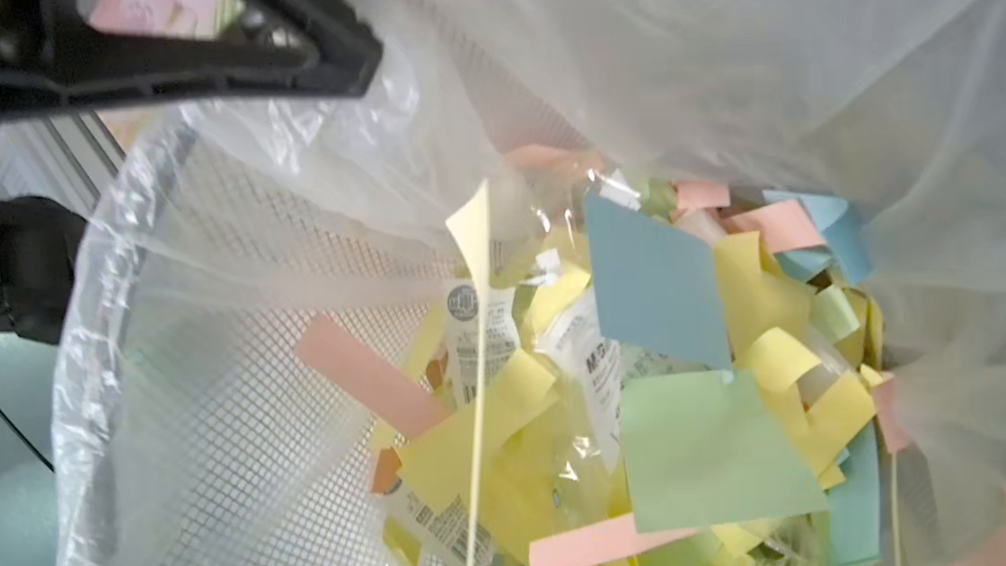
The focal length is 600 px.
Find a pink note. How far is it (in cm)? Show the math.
Location: (331, 352)
Endpoints: (304, 332), (434, 425)
Span in the image = sqrt((434 - 304)^2 + (425 - 332)^2) = 160 px
Actual span ≈ 5.7 cm
Depth = focal length * actual span / span in the image = 600 * 5.7 / 160 = 21.4 cm
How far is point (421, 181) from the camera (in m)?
0.20
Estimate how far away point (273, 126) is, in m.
0.16
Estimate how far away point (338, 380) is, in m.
0.21
